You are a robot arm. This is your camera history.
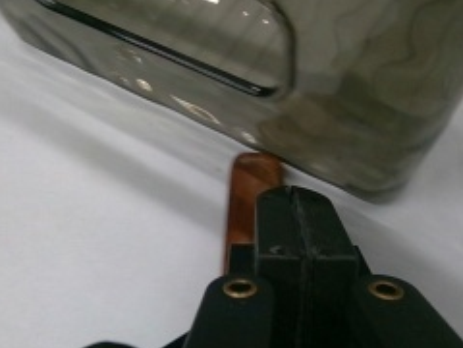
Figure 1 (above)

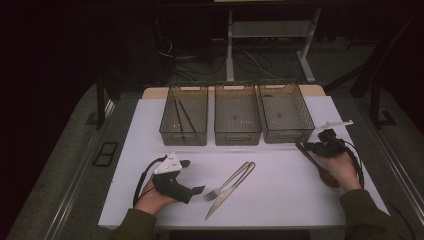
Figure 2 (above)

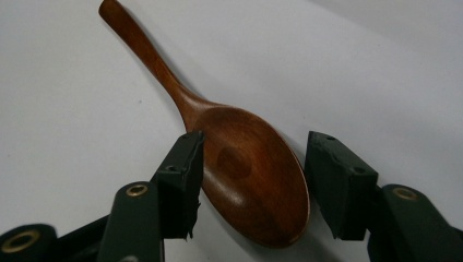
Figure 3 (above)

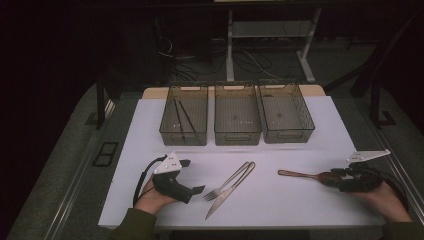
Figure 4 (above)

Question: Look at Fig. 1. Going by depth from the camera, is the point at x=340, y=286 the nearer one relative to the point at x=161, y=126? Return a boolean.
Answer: true

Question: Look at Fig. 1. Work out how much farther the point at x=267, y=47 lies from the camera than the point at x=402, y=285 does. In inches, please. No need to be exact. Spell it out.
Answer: three inches

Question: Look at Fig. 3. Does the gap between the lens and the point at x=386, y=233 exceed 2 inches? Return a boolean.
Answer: true

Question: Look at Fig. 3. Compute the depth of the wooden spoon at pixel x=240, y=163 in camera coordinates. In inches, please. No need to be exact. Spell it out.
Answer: four inches

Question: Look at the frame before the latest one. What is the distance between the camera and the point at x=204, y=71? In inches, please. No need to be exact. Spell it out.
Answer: six inches

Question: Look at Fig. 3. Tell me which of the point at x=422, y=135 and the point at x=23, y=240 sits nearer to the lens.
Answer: the point at x=23, y=240

